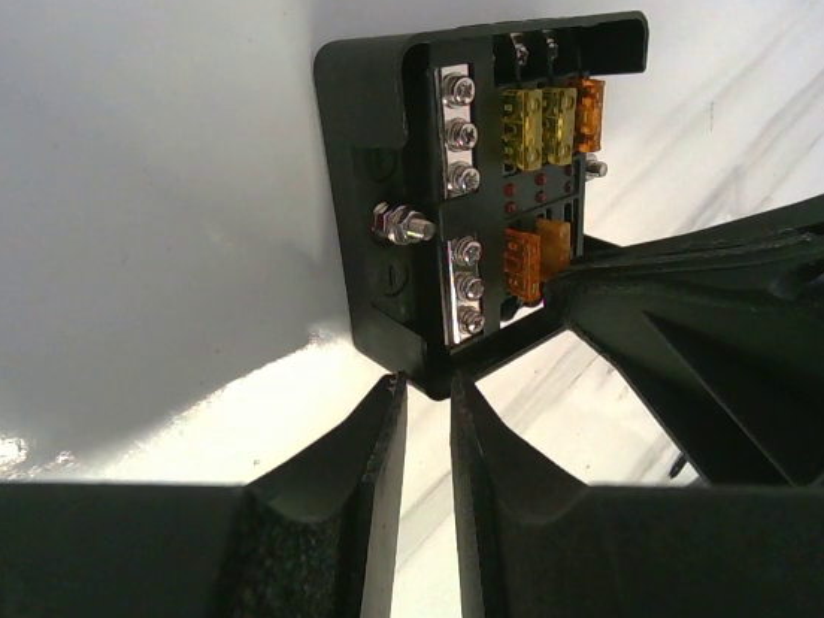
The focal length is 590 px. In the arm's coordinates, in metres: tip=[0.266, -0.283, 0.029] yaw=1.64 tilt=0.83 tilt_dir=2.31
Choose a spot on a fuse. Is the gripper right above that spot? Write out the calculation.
Fuse: pixel (521, 102)
Where the gripper would land: (379, 365)
Gap right in the image ~ 0.030 m
Gap up in the image ~ 0.067 m
Image right, in the arm's axes = (cos(yaw), sin(yaw)) = (cos(1.64), sin(1.64)) = (-0.069, 0.998)
Image up, in the arm's axes = (-sin(yaw), cos(yaw)) = (-0.998, -0.069)
Move = gap right * image right + gap up * image up = 0.030 * (-0.069, 0.998) + 0.067 * (-0.998, -0.069) = (-0.069, 0.025) m
Goal = tip + move = (0.266, -0.283) + (-0.069, 0.025) = (0.197, -0.258) m
Distance to move = sqrt((-0.069)**2 + 0.025**2) = 0.073 m
Lined up (within 0.02 m)? 0.073 >= 0.02, so no
